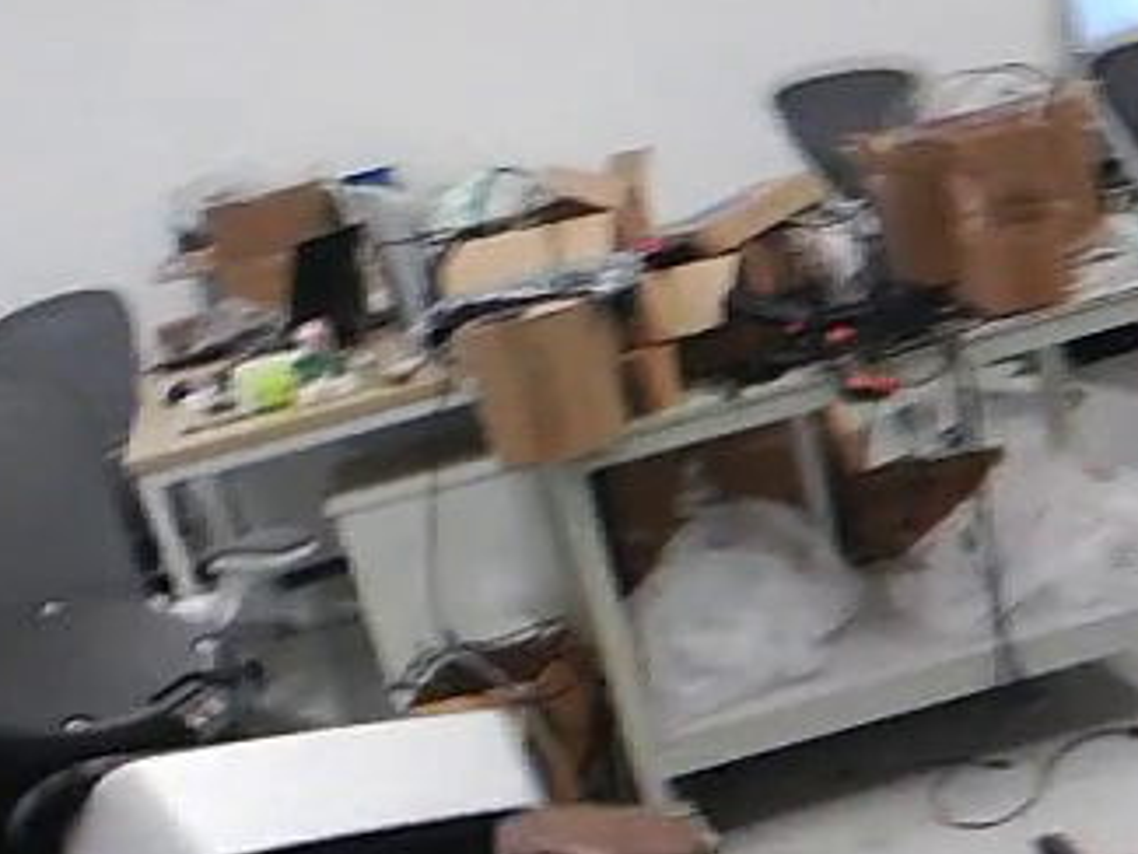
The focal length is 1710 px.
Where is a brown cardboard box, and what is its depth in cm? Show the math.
Location: (544, 365)
Edges: (531, 313), (565, 460)
Span in pixels = √((565 − 531)² + (460 − 313)²) = 151 px
Physical span ≈ 20.1 cm
Distance = focal length × physical span ÷ span in pixels = 1710 × 20.1 ÷ 151 = 227.6 cm
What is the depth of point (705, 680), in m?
2.596
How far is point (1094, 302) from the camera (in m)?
2.446
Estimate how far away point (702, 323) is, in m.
2.468
